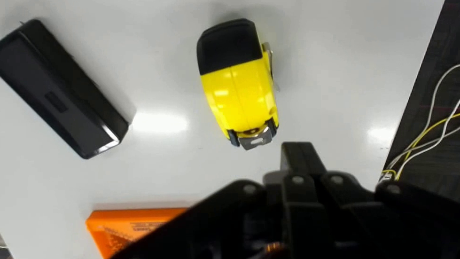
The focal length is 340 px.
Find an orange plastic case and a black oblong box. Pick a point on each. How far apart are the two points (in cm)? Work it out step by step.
Orange plastic case: pixel (116, 226), depth: about 39.9 cm
Black oblong box: pixel (29, 58), depth: about 26.9 cm
Difference in the image plane: about 17.0 cm
Depth difference = 39.9 - 26.9 = 13.0 cm
Straight-line distance = sqrt(difference in the image plane^2 + depth difference^2) = sqrt(17.0^2 + 13.0^2) = 21.4 cm
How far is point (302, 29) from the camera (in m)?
0.28
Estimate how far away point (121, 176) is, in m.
0.38
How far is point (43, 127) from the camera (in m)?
0.34
